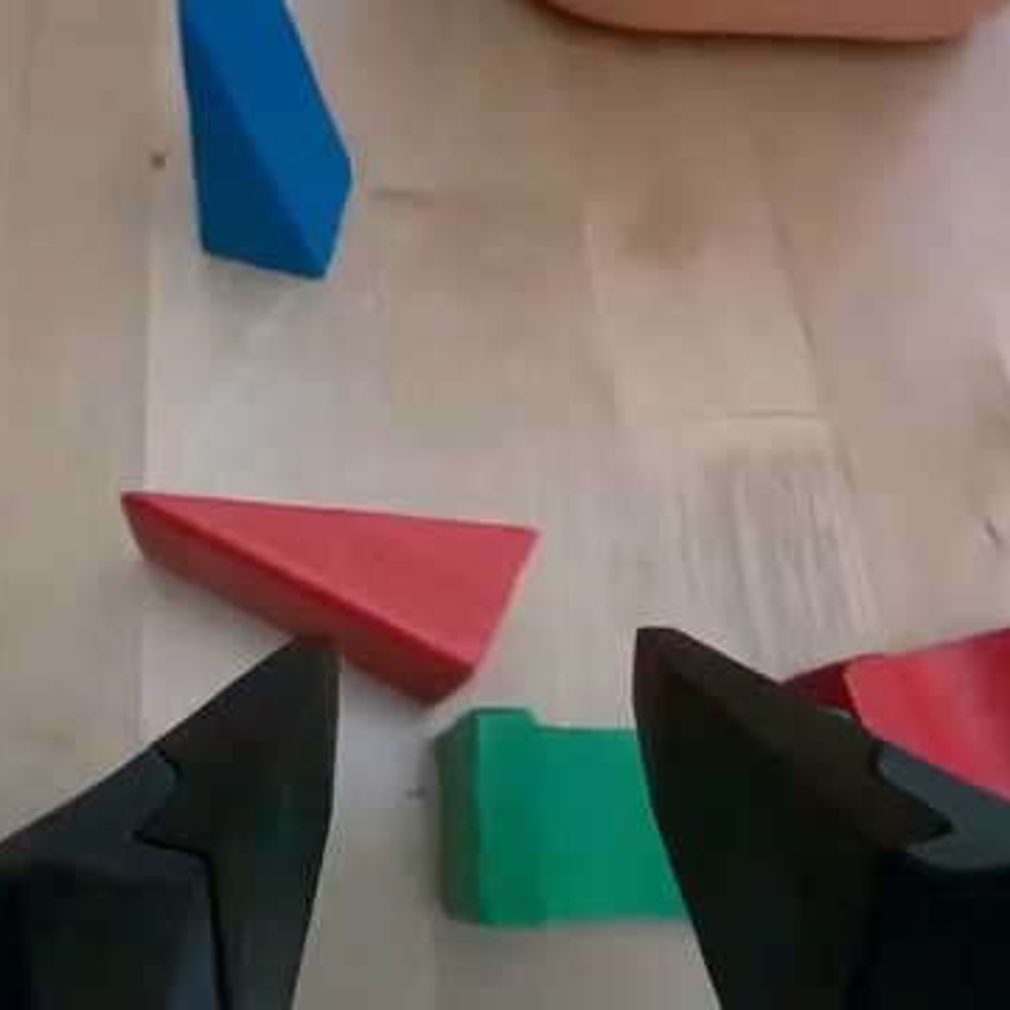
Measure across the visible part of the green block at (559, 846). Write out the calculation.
Physical span ~ 2.8 cm
Opposite edges: (556, 729), (561, 922)
Apparent span = sqrt((561 - 556)**2 + (922 - 729)**2) = 193 px
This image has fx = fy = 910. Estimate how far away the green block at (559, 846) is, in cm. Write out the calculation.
Depth = focal length * physical span / apparent span = 910 * 2.8 / 193 = 13.2 cm
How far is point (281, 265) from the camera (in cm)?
18.4
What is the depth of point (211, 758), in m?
0.071
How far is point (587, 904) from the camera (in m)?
0.135
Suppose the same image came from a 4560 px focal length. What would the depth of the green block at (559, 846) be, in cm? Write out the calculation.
Depth = focal length * physical span / apparent span = 4560 * 2.8 / 193 = 66.2 cm
